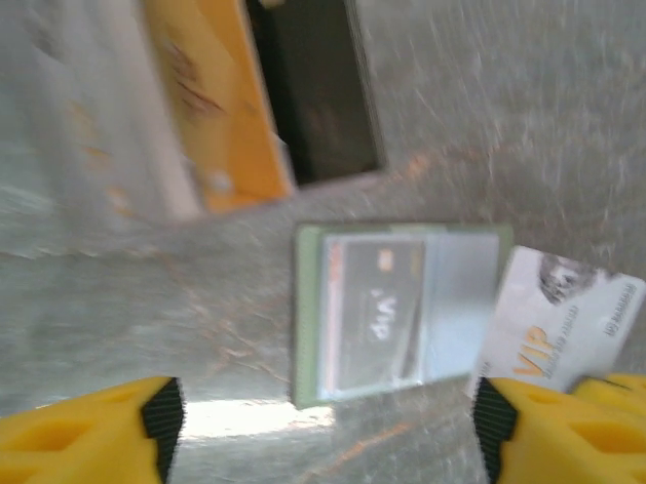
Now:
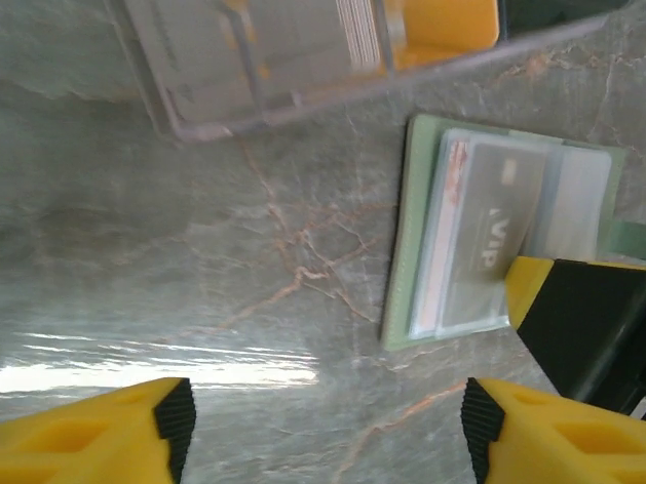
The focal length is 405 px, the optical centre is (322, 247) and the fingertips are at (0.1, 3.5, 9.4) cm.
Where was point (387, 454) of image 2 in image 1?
out of view
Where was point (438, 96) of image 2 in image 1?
[327, 207]
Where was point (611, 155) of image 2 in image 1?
[495, 231]
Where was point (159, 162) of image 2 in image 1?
[108, 288]
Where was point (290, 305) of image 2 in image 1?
[221, 378]
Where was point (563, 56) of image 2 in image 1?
[440, 158]
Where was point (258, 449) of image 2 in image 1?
out of view
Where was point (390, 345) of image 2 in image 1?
[301, 405]
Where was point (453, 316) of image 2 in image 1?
[350, 381]
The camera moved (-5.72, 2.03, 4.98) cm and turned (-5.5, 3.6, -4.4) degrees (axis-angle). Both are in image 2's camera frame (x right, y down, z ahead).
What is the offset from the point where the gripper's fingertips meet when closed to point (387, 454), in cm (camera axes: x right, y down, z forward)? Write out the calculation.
Match in image 1: out of view, so can't triangulate
Estimated depth ≈ 20.9 cm
Right of the camera = (x - centre x) · depth / focal length = (387 - 322) · 20.9 / 405 = 3.4 cm
Down from the camera = (y - centre y) · depth / focal length = (454 - 247) · 20.9 / 405 = 10.7 cm
Offset = (right, down, depth) - fingertips = (3.4, 10.7, 20.9) - (0.1, 3.5, 9.4) = (3.3, 7.2, 11.5) cm
Between the fingers? no
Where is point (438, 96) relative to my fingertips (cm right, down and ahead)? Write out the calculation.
Match in image 1: (327, 207)
Lens distortion: small
Corrected for the turn = (327, 207) rotated by (5.5, -3.6, 4.4) degrees = (306, 167)
Shift in x = 306 - 438 = -132 px
Pixels from centre = 306 - 322 = -16 px
Depth = (focal length · move right - pixels from centre · move ahead) / shift = (405 · (-5.72) - (-16) · 4.98) / (-132) = (-2316.6 - (-79.68)) / (-132) = -2236.92 / (-132) = 16.9 cm
Right of the camera = (x - centre x) · depth / focal length = (438 - 322) · 16.9 / 405 = 4.8 cm
Down from the camera = (y - centre y) · depth / focal length = (96 - 247) · 16.9 / 405 = -6.3 cm
Offset = (right, down, depth) - fingertips = (4.8, -6.3, 16.9) - (0.1, 3.5, 9.4) = (4.7, -9.8, 7.5) cm
Between the fingers? no
